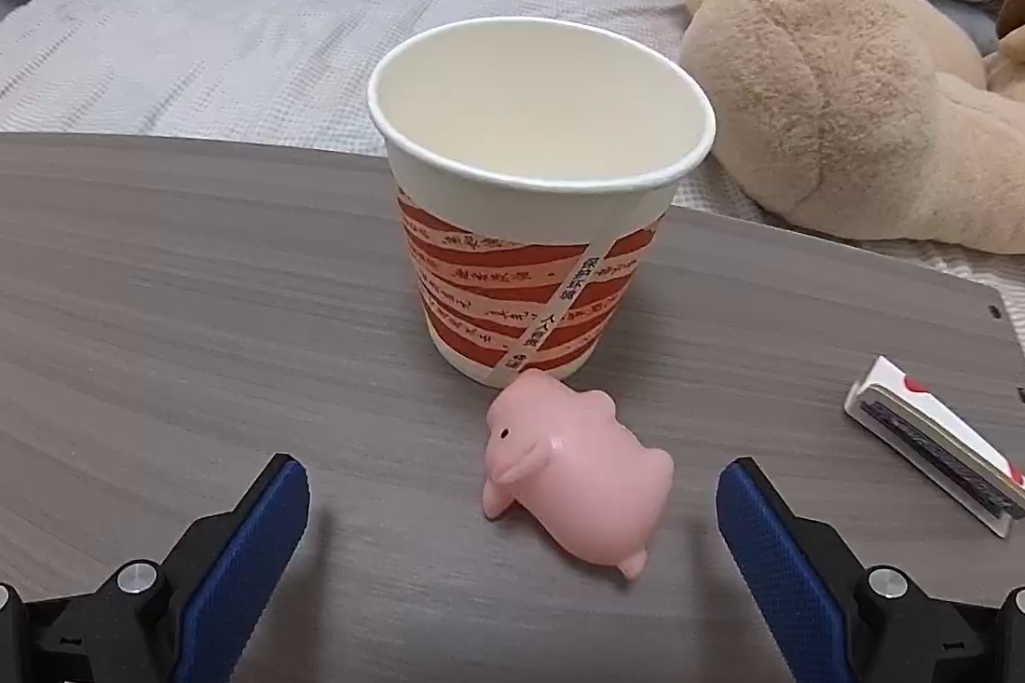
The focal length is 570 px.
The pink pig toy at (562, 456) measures 4.2 cm across.
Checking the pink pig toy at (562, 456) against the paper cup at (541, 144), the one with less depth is the pink pig toy.
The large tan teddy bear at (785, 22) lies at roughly 24.8 cm from the camera.
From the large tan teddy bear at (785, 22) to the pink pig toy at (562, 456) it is 25.9 cm.
